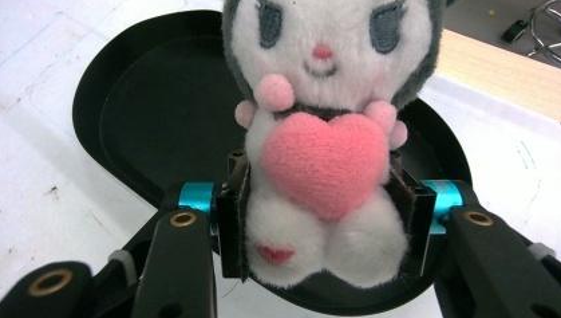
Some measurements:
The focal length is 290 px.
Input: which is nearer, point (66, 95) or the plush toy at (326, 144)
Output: plush toy at (326, 144)
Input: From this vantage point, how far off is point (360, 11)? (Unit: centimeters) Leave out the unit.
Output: 6.7
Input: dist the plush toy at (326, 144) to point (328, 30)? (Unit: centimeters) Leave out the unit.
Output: 2.7
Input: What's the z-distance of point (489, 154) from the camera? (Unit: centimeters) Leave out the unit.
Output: 20.0
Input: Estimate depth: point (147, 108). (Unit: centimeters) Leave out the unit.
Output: 24.8
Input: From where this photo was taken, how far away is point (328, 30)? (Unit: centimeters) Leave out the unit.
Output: 6.8
